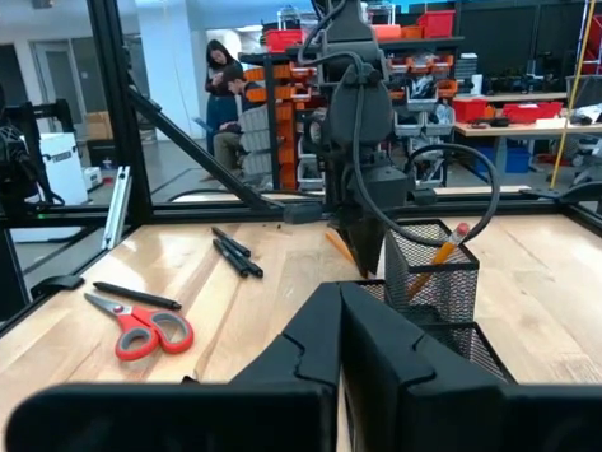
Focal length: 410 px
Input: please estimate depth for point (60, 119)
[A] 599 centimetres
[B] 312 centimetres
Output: [B] 312 centimetres
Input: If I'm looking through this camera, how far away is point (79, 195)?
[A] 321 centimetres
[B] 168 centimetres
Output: [A] 321 centimetres
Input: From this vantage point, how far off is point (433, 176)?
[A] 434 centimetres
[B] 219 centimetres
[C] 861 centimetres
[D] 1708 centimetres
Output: [B] 219 centimetres
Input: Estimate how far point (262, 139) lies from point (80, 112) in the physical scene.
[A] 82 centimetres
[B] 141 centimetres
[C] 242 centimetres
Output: [C] 242 centimetres
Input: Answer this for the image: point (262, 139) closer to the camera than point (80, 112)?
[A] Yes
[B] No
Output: [A] Yes
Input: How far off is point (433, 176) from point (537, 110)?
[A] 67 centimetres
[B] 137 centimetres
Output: [A] 67 centimetres
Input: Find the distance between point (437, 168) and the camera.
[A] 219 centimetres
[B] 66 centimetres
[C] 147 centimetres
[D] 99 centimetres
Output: [A] 219 centimetres
